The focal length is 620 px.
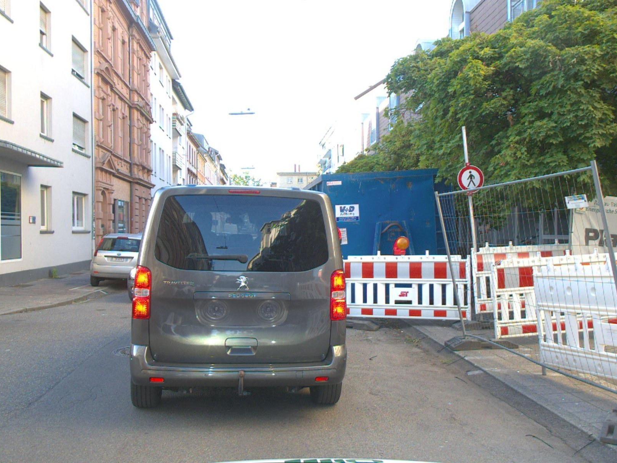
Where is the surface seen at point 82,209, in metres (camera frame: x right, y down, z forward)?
(-9.12, -0.84, 24.97)

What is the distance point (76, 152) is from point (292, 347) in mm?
20265

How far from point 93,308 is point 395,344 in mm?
6882

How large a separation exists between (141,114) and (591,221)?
94.7ft

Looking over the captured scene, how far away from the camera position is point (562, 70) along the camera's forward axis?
9060mm

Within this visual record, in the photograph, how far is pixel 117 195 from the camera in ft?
97.8

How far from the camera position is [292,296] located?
196 inches

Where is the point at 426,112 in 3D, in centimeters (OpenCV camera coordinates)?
(224, -215, 1184)

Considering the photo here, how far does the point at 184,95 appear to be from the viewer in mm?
52471

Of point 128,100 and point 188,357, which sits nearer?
point 188,357

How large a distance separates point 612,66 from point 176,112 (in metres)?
47.8

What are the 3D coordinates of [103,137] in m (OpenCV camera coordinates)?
(-9.08, -3.94, 27.45)

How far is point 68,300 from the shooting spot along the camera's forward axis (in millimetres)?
13860

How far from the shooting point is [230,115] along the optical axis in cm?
3221

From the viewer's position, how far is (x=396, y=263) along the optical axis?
10.2 metres

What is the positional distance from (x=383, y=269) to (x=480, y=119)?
2838 millimetres

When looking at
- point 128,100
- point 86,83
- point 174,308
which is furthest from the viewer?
point 128,100

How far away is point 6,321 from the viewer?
10.8 m

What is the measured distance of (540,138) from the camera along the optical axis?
29.4 feet

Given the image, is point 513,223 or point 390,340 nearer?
point 390,340

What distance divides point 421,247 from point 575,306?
577 cm

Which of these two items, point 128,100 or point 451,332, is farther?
point 128,100

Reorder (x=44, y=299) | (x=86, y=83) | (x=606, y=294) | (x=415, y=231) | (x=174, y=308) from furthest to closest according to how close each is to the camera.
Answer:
(x=86, y=83)
(x=44, y=299)
(x=415, y=231)
(x=606, y=294)
(x=174, y=308)
